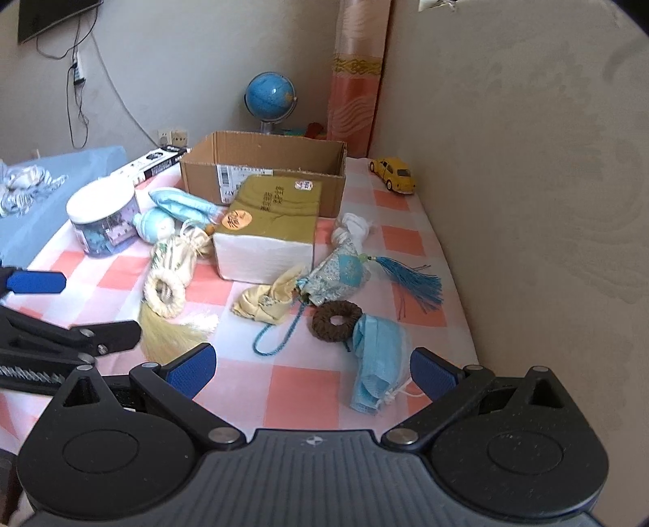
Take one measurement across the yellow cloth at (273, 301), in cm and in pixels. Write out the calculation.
Actual size: about 3.5 cm
Edge pixels: (265, 284), (282, 320)
Size in the image = sqrt((282 - 265)^2 + (320 - 284)^2) = 40 px
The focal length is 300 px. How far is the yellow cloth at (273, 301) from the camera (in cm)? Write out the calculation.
Depth = focal length * actual size / size in the image = 300 * 3.5 / 40 = 26.2 cm
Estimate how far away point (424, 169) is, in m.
0.473
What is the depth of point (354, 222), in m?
0.345
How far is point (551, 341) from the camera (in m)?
0.176
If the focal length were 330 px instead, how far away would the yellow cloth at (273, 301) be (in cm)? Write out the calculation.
Depth = focal length * actual size / size in the image = 330 * 3.5 / 40 = 28.9 cm
